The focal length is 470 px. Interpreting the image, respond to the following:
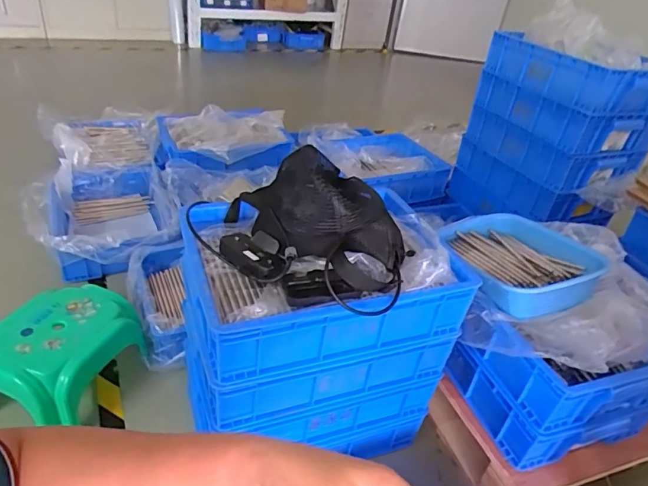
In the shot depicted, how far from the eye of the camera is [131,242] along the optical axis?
3.631 ft

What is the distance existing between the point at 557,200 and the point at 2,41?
2.425 meters

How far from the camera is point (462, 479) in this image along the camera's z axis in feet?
2.798

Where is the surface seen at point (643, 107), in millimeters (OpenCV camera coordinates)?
(752, -319, 1130)

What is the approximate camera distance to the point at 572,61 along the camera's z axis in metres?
1.119

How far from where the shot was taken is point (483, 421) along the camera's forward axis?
846 millimetres

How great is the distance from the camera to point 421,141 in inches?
69.29

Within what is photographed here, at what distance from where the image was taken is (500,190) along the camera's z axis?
4.417 ft

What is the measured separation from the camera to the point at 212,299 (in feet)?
1.964

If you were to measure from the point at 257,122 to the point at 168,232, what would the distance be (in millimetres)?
538

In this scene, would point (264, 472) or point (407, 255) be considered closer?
point (264, 472)

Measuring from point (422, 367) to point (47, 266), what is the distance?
50.50 inches

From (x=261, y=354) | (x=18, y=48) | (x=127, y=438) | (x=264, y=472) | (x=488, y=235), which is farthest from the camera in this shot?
(x=18, y=48)

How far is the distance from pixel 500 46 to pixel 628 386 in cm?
94.8

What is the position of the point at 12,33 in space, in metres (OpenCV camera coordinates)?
(-1.491, -1.001, 2.175)

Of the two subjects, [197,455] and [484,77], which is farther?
[484,77]

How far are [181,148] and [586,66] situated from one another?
105.6cm

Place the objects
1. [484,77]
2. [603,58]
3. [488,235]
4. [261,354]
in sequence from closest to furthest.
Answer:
[261,354], [488,235], [603,58], [484,77]

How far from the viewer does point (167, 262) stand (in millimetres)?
1110

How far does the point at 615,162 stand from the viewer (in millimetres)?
1214

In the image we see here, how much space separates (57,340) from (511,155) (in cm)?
118.6

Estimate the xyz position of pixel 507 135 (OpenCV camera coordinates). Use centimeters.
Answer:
(50.8, -29.9, 131.8)

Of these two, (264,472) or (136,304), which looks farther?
(136,304)
